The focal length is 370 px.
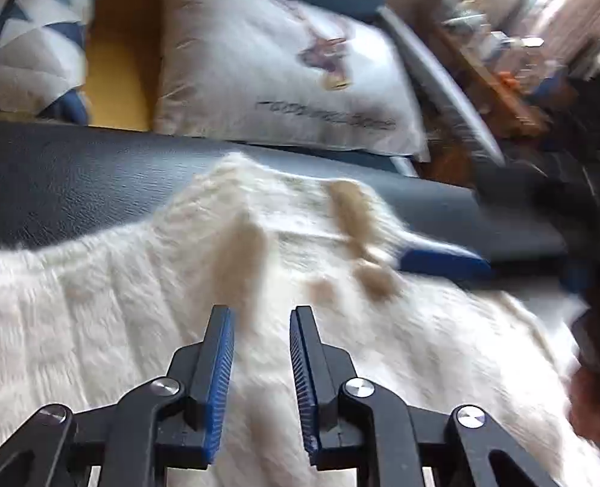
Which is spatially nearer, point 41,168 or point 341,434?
point 341,434

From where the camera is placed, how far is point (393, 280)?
19.7cm

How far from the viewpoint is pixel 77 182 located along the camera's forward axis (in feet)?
0.524

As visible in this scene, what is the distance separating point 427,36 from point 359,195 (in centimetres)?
118.1

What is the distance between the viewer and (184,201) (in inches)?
6.99

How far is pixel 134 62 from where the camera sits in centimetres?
47.6

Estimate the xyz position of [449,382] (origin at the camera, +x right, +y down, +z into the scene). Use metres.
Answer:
(0.078, 0.072, 0.170)

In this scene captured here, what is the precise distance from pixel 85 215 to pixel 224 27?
40.8 centimetres

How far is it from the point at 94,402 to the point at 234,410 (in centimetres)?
5.2

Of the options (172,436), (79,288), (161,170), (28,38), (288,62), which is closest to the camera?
(172,436)

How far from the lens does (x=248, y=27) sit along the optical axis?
464 mm

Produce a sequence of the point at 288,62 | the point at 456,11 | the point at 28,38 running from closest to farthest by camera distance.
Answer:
the point at 28,38 < the point at 288,62 < the point at 456,11

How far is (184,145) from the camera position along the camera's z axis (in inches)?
8.25

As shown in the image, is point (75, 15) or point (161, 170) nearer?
point (161, 170)

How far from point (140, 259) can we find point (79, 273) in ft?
0.093

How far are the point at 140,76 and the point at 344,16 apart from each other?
46.6 centimetres

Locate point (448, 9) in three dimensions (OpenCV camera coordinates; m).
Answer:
(0.514, -0.748, 0.966)

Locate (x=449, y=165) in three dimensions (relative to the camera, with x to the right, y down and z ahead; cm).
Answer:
(46.4, -22.9, 105.7)

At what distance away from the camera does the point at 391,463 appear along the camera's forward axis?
5.9cm

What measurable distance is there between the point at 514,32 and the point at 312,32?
1237mm

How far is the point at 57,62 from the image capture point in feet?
1.024

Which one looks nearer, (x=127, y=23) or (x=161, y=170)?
(x=161, y=170)

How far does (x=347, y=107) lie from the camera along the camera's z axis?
565 mm
